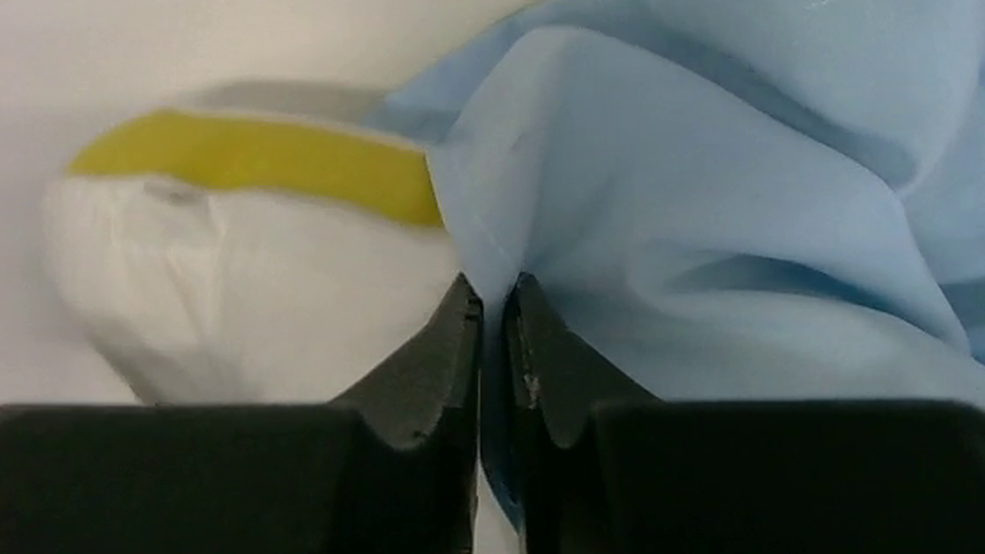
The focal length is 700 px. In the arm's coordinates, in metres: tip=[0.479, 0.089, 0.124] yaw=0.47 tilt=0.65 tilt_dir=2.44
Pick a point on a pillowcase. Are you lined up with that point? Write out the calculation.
Pillowcase: at (759, 207)
Spot straight below the gripper: (596, 150)
Offset right in the image ≈ 0.056 m
Offset up in the image ≈ 0.007 m (measured in the arm's xy plane; from this camera angle, the point appears below the landing spot)
Image right, in the arm's axes = (cos(yaw), sin(yaw)) = (cos(0.47), sin(0.47)) = (0.892, 0.453)
Image up, in the arm's axes = (-sin(yaw), cos(yaw)) = (-0.453, 0.892)
Move = offset right · image right + offset up · image up = 0.056 · (0.892, 0.453) + 0.007 · (-0.453, 0.892) = (0.047, 0.032) m
Target = tip + move = (0.479, 0.089) + (0.047, 0.032) = (0.526, 0.121) m
Length of the move = √(0.047² + 0.032²) = 0.057 m
Lined up (within 0.02 m)? 0.057 ≥ 0.02, so no
